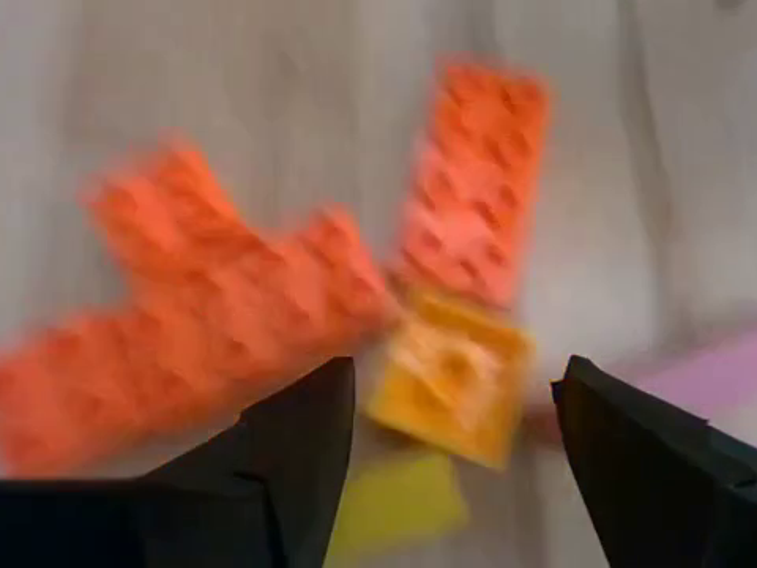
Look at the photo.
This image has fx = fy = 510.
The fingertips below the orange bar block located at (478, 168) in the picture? yes
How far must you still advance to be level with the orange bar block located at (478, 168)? 0.038 m
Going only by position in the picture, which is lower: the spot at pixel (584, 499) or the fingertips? the spot at pixel (584, 499)
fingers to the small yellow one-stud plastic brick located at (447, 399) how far 0.008 m
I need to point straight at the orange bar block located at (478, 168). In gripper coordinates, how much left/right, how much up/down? 0.007 m right; 0.038 m up
